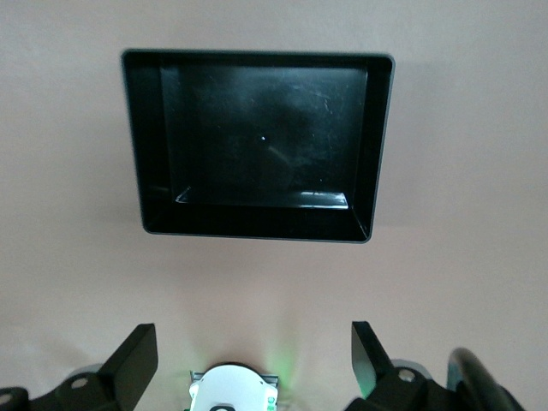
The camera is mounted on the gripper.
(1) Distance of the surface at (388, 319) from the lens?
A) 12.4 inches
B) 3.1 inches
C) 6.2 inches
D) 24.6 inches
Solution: D
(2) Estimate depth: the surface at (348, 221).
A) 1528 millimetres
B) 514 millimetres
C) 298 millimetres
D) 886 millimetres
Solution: B
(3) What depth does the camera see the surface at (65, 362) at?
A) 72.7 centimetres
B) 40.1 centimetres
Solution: A
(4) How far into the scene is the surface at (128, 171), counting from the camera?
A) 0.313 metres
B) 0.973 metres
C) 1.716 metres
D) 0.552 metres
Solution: D
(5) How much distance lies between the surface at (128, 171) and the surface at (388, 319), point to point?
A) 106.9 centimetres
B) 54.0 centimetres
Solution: B
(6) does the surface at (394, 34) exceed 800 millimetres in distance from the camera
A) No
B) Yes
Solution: A
